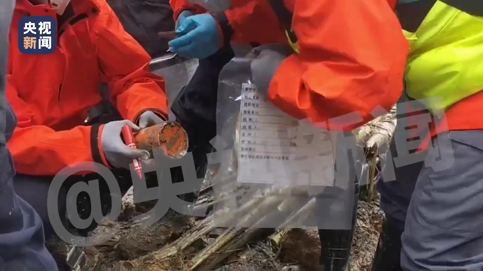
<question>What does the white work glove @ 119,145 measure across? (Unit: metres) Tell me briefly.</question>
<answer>About 0.10 meters.</answer>
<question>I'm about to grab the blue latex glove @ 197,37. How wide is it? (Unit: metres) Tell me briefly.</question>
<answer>Approximately 0.11 meters.</answer>
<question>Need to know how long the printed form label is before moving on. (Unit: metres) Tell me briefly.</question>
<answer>Maybe 0.21 meters.</answer>
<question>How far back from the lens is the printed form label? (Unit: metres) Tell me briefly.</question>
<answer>Around 1.45 meters.</answer>
